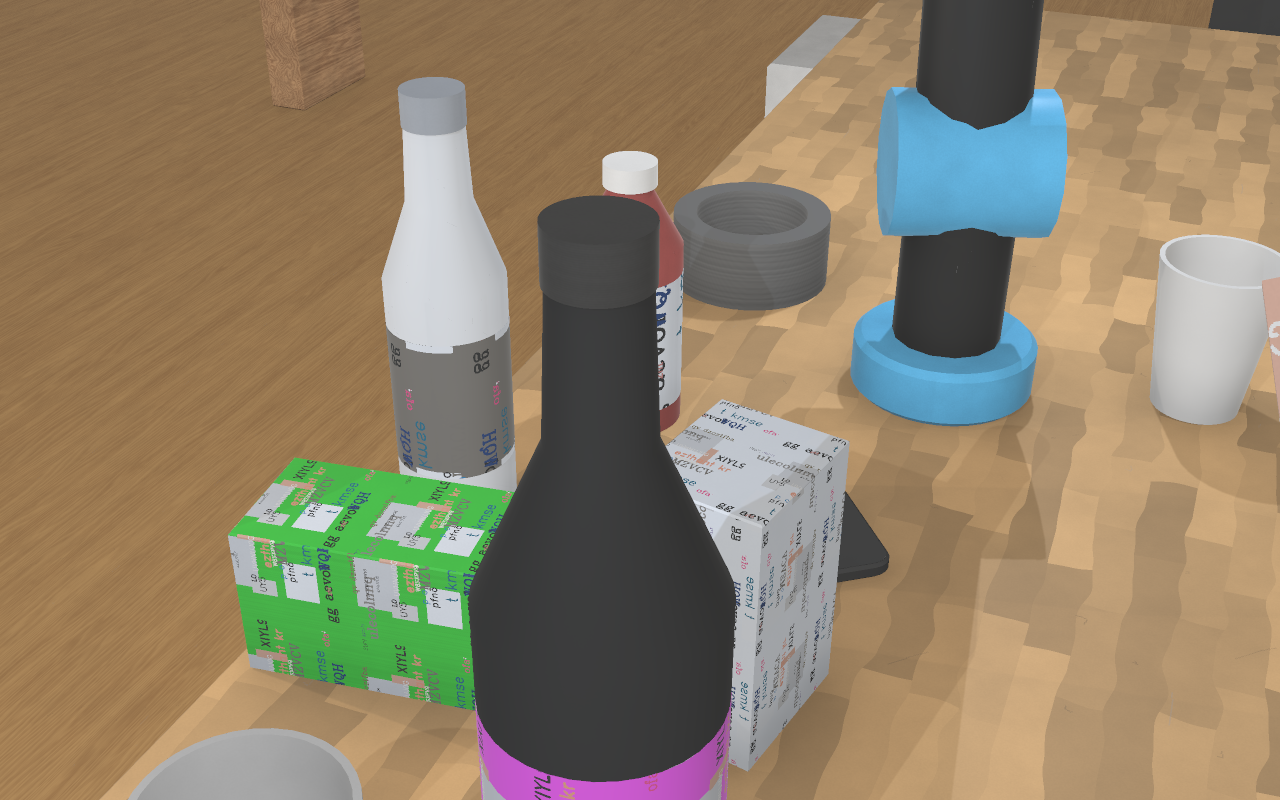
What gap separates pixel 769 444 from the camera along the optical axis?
0.596 meters

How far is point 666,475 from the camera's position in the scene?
387 millimetres

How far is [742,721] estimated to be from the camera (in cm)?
59.9

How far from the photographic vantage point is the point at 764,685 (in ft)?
1.959

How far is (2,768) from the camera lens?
5.494 feet

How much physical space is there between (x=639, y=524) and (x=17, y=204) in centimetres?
303.0

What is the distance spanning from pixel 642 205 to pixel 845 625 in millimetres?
377

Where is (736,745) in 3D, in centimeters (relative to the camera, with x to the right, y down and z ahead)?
(4.0, 14.4, 60.7)

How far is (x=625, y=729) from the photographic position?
39.3 cm

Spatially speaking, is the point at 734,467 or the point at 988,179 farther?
the point at 988,179

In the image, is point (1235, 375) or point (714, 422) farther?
point (1235, 375)

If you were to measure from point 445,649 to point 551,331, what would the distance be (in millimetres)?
298

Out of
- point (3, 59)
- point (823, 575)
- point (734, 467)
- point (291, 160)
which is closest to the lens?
point (734, 467)

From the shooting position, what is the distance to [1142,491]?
792 millimetres

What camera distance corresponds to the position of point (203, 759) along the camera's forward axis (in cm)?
49.7

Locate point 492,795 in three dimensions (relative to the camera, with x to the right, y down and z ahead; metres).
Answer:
(-0.043, 0.116, 0.429)

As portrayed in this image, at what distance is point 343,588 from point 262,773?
0.126 m
